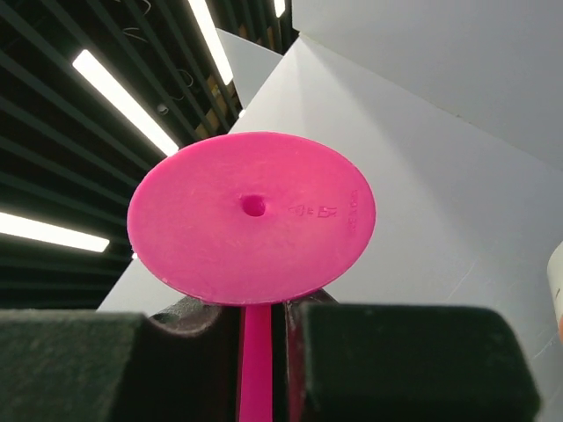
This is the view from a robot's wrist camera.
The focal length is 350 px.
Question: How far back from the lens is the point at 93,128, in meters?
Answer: 2.023 meters

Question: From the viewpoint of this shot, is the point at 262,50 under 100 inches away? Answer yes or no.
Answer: yes

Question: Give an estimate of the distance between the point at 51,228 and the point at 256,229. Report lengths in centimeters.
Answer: 255.9 centimeters

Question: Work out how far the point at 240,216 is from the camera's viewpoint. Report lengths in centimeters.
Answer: 10.2 centimeters

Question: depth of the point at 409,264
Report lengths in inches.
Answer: 28.6 inches

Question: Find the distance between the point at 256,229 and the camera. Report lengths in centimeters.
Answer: 9.9 centimeters

